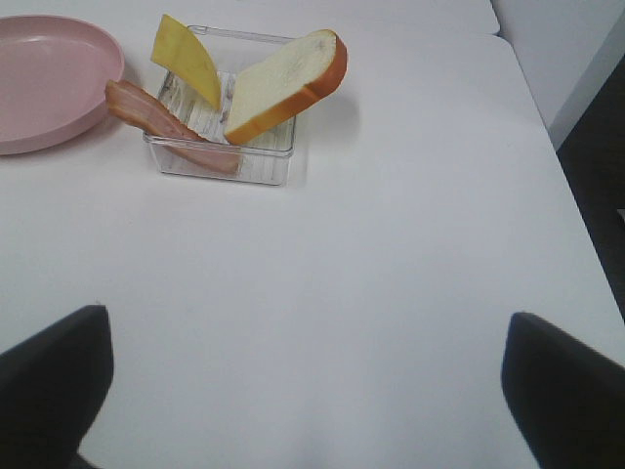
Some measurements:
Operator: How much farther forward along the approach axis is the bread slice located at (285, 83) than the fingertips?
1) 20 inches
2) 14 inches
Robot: 2
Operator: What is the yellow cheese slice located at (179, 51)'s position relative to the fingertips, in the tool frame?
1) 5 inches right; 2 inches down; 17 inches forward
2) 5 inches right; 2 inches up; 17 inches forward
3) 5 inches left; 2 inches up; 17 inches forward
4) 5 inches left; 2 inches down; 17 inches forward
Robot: 3
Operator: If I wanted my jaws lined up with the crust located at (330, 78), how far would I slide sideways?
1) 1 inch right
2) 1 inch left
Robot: 1
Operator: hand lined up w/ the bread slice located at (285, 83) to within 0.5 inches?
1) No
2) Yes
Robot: 1
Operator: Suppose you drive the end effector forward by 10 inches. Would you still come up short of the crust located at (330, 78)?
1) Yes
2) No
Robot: 1
